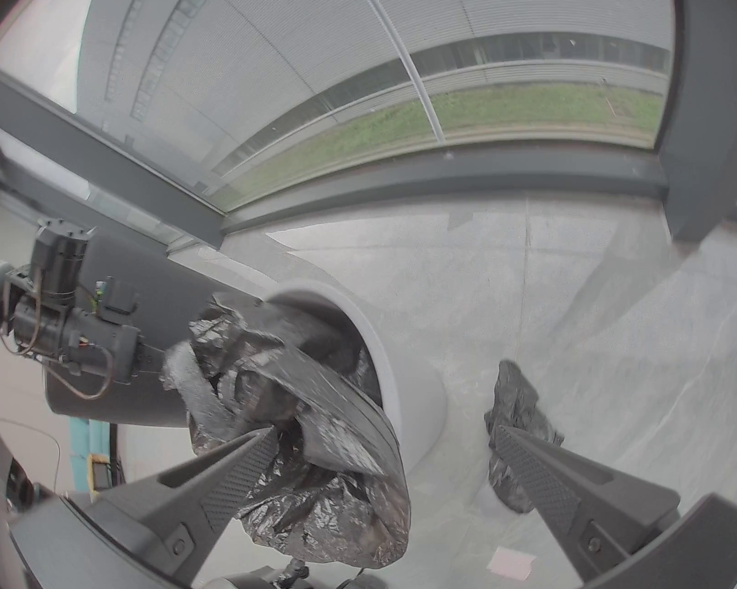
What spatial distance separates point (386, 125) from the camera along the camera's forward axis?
1.373ft

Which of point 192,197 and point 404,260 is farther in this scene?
point 192,197

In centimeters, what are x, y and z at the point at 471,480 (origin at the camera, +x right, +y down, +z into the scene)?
(14.5, 26.4, 25.6)

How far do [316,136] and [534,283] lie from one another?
1.757 ft

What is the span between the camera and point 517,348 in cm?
28.9

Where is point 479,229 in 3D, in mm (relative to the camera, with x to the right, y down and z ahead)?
(190, -116, 378)

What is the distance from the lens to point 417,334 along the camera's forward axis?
0.376m

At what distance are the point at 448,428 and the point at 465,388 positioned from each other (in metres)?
0.066

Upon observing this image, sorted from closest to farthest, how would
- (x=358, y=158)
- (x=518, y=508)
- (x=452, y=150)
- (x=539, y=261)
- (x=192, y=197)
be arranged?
(x=518, y=508)
(x=539, y=261)
(x=452, y=150)
(x=358, y=158)
(x=192, y=197)

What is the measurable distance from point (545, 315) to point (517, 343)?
0.190 ft

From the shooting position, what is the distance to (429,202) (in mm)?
450

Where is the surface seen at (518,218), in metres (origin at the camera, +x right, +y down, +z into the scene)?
(0.249, -0.131, 0.345)

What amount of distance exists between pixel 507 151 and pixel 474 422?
0.450 meters

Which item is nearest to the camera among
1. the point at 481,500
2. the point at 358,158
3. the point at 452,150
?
the point at 481,500

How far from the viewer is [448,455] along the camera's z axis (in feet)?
0.941

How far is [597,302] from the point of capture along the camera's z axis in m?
0.244

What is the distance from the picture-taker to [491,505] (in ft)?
0.744

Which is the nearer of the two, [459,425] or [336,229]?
[459,425]

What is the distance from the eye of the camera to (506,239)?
34.7cm

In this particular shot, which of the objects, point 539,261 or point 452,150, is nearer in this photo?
point 539,261

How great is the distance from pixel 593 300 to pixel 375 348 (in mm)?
330

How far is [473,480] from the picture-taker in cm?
25.6
